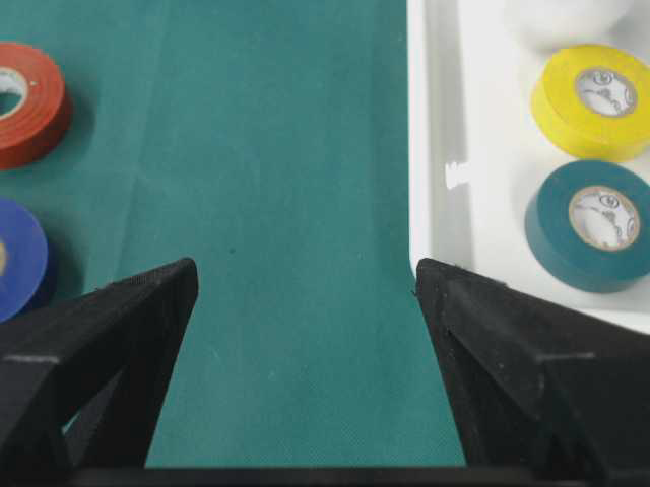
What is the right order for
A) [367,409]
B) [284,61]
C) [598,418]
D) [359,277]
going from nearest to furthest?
[598,418], [367,409], [359,277], [284,61]

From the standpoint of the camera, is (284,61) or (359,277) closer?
(359,277)

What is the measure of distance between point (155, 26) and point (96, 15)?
0.037 metres

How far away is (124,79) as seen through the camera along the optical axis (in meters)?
0.380

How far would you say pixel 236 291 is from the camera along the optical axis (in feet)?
1.067

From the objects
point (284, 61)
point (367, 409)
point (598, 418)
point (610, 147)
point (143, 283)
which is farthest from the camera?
point (284, 61)

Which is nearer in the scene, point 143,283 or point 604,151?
point 143,283

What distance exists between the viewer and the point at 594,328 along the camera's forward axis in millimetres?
100

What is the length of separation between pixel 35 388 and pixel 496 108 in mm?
353

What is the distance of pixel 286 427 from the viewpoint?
11.70 inches

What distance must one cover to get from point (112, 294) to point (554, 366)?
0.077 metres

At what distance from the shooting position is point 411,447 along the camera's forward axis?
0.297 meters

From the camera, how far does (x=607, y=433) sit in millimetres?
78

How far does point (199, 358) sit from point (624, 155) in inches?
10.11

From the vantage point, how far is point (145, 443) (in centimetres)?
12.5

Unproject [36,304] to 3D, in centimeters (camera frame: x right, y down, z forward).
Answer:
(-13.1, 2.4, 30.5)

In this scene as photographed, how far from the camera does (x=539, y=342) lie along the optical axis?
0.095 metres

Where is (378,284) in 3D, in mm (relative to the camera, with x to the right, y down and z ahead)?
(29, 16, 333)

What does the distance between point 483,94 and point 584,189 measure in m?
0.087

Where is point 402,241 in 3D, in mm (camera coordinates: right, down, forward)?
(43, -6, 345)

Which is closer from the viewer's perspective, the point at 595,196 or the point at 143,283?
the point at 143,283

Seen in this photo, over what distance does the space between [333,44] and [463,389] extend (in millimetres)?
319

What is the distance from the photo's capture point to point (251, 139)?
1.205 ft
